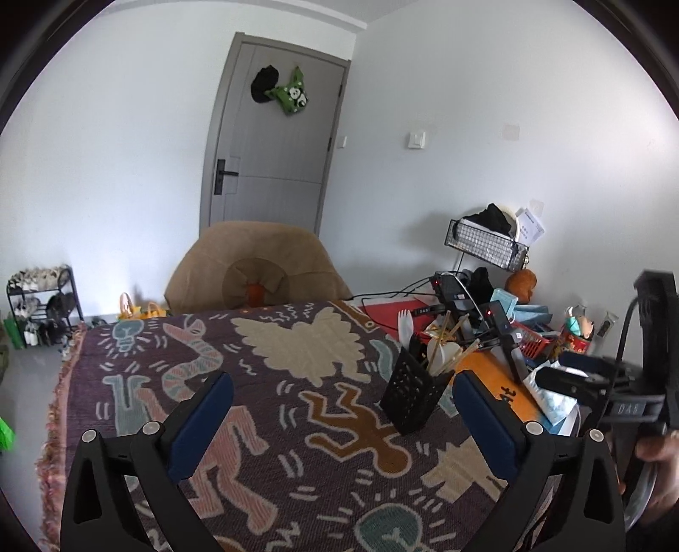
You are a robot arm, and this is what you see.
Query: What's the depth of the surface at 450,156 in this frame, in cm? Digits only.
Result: 87.0
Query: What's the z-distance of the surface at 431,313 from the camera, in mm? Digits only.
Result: 616
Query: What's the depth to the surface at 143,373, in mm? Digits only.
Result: 324
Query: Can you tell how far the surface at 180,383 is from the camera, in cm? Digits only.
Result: 33.1
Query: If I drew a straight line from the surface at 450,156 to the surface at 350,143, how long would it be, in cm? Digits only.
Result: 77.7
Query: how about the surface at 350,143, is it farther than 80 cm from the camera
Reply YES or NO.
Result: YES
